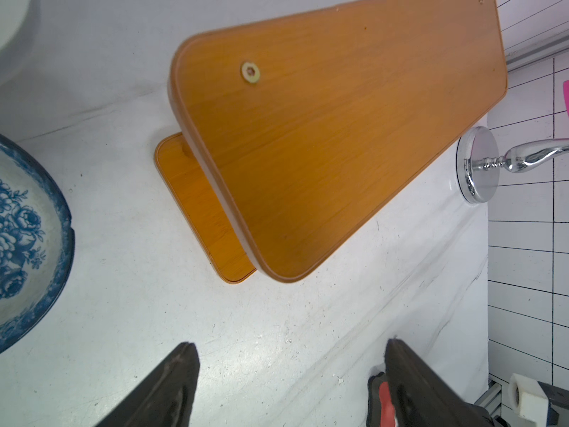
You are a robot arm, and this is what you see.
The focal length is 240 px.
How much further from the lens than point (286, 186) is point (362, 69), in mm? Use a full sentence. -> Taking point (286, 186) as the reference, point (362, 69) is farther away by 23 millimetres.
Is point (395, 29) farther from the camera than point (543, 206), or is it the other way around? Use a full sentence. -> Of point (395, 29) and point (543, 206), the one sitting further away is point (543, 206).
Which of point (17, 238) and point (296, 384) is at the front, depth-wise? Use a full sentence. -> Checking point (17, 238) against point (296, 384), the one with less depth is point (17, 238).
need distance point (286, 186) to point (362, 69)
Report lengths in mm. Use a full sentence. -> In the real scene, point (286, 186) and point (362, 69) are separated by 75 millimetres, point to point.
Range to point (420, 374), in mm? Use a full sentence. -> The distance between the lens and point (420, 374) is 72 millimetres.
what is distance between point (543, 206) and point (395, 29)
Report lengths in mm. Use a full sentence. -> The distance of point (543, 206) from point (395, 29) is about 631 millimetres.
